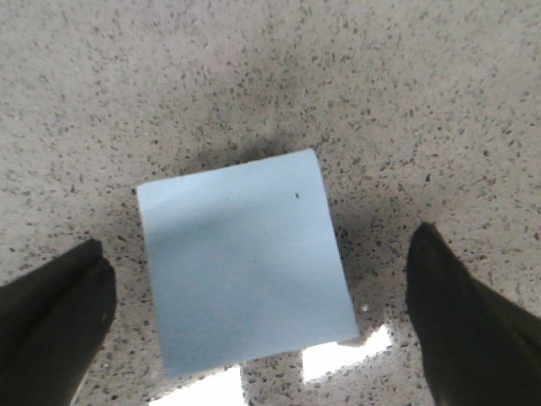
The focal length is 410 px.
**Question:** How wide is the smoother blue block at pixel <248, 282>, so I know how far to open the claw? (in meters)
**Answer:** 0.057 m

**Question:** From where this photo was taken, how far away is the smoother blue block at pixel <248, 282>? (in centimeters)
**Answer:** 12.6 cm

